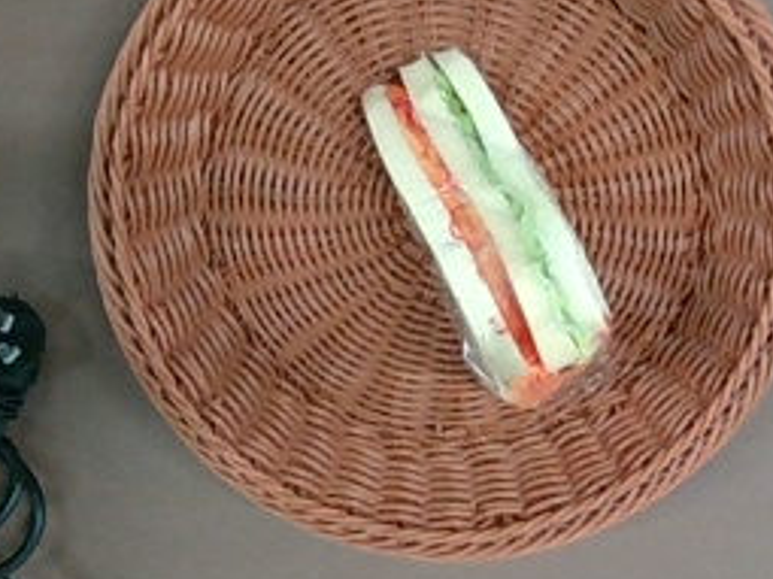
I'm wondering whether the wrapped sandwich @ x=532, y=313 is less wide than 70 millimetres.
Yes
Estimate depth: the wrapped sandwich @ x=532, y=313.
The depth of the wrapped sandwich @ x=532, y=313 is 420 millimetres.
